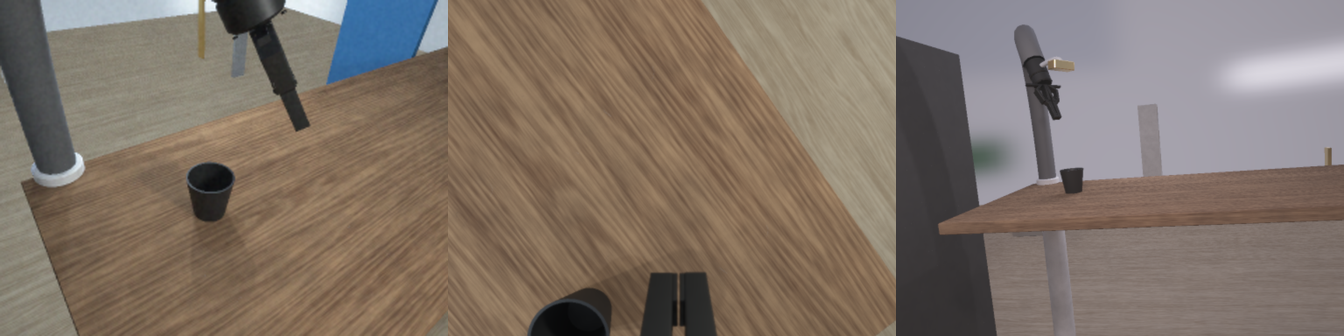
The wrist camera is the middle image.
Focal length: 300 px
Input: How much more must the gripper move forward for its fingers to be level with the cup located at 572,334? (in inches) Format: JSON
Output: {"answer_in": 5.0}
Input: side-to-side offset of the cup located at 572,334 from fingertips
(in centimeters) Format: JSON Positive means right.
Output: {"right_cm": -12.5}
